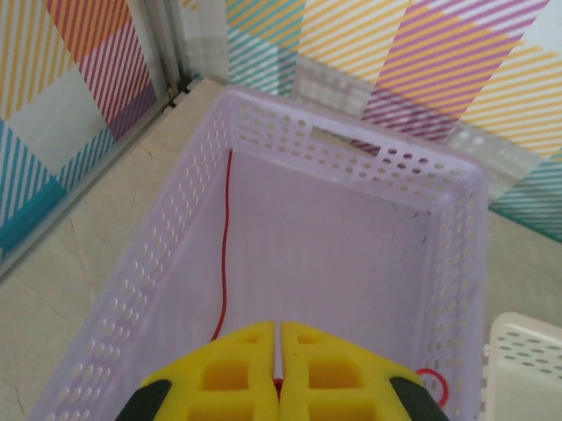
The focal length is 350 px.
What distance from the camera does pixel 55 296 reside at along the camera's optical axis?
306 mm

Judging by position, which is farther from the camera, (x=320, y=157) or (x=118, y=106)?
(x=118, y=106)

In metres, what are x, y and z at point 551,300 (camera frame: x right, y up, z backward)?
(0.272, -0.088, -0.337)

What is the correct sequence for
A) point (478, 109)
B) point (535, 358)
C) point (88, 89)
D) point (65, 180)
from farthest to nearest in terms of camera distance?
point (65, 180) > point (88, 89) > point (478, 109) > point (535, 358)

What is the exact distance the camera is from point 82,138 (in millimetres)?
389

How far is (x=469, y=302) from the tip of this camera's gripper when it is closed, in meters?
0.217

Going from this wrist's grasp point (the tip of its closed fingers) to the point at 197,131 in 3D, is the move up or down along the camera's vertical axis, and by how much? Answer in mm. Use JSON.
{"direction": "up", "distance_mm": 105}

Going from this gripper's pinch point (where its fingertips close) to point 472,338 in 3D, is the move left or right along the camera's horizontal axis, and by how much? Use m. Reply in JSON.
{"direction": "right", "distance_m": 0.135}

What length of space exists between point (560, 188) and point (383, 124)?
0.183 meters

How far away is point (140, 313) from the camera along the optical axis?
287mm

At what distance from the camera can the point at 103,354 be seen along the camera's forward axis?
24.4 cm

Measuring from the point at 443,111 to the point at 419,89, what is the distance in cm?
3.3

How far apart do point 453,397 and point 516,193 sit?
24.1cm

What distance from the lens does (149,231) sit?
0.861 feet

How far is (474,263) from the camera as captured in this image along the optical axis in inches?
10.35

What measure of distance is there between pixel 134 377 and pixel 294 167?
249 mm

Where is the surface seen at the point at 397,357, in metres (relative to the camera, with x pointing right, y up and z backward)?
(0.105, -0.127, -0.297)

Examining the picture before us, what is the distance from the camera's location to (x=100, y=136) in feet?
1.356

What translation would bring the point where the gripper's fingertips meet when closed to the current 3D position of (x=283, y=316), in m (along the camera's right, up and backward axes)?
(0.006, -0.058, -0.215)

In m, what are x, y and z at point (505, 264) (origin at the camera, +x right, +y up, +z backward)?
(0.238, -0.055, -0.354)

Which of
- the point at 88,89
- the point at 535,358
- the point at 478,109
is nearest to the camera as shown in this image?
the point at 535,358

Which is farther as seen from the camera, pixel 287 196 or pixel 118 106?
pixel 118 106

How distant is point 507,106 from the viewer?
299 millimetres

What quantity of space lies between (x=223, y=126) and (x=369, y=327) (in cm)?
23.5

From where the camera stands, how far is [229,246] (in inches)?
13.17

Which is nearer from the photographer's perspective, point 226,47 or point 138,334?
point 138,334

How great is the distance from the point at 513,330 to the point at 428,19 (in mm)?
247
